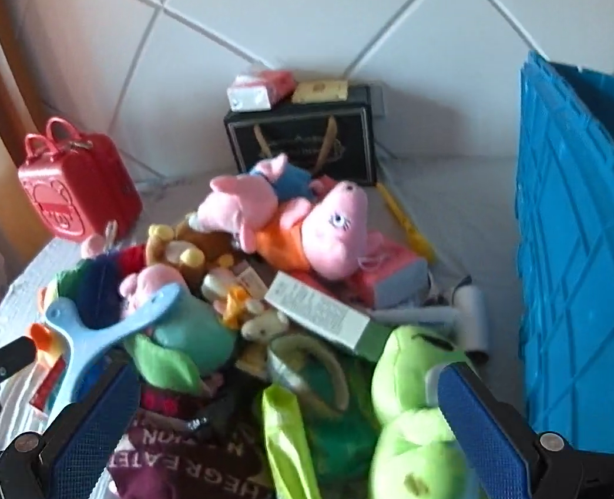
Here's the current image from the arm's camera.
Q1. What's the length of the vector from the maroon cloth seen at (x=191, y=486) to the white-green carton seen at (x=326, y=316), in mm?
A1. 210

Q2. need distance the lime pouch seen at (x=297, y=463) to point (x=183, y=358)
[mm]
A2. 163

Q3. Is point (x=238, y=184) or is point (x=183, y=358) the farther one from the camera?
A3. point (x=238, y=184)

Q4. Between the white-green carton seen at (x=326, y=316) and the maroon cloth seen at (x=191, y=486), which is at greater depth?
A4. white-green carton

